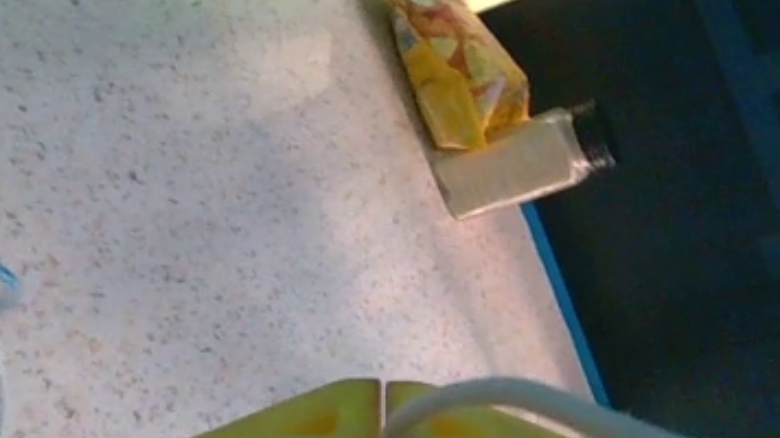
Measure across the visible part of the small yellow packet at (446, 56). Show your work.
Actual size ≈ 5.8 cm
Endpoints: (408, 70), (494, 39)
Size in the image = √((494 - 408)² + (70 - 39)²) = 91 px
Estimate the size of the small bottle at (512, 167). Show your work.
Actual size ≈ 10.7 cm
Endpoints: (444, 194), (607, 130)
Size in the image = √((607 - 444)² + (194 - 130)²) = 175 px
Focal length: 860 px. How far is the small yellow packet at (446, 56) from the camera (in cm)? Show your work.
Distance = focal length · actual size / size in the image = 860 · 5.8 / 91 = 54.8 cm
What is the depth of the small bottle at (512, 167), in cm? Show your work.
Distance = focal length · actual size / size in the image = 860 · 10.7 / 175 = 52.6 cm
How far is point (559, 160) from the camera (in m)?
0.50
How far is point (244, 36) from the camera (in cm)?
40.4
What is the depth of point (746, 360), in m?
0.66
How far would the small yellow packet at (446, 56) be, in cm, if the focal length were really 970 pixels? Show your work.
Distance = focal length · actual size / size in the image = 970 · 5.8 / 91 = 61.8 cm
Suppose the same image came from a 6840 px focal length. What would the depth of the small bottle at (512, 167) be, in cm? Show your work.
Distance = focal length · actual size / size in the image = 6840 · 10.7 / 175 = 418.2 cm
